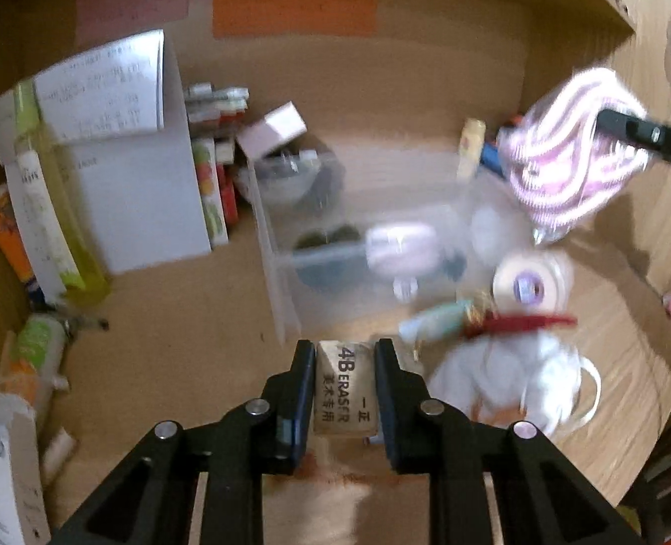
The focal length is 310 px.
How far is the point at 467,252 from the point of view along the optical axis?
8.56 inches

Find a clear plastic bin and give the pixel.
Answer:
(371, 244)

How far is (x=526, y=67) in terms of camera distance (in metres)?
0.390

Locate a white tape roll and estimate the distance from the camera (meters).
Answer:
[529,283], 0.209 meters

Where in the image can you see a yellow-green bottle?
(55,229)

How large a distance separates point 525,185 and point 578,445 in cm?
19.0

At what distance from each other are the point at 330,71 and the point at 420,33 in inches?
5.96

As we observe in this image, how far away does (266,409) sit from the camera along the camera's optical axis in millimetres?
77

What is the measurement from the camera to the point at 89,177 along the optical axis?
0.656ft

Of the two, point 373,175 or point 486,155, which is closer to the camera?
point 373,175

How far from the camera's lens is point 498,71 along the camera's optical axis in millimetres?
390

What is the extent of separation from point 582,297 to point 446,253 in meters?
0.199

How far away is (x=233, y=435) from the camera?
6.6cm

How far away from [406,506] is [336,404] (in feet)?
0.291

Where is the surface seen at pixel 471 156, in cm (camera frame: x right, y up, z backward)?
(21.7, 18.6, -43.3)

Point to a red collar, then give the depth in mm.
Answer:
[521,325], 164 mm

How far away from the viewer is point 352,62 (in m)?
0.333

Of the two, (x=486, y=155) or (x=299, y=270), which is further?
(x=486, y=155)

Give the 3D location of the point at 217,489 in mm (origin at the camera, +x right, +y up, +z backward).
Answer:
(-25, -45, -49)

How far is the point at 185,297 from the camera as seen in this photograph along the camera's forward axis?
24.5cm

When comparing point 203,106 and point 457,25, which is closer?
point 203,106

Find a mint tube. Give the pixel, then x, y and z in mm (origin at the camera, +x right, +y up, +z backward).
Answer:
(439, 326), at (77, -40, -218)
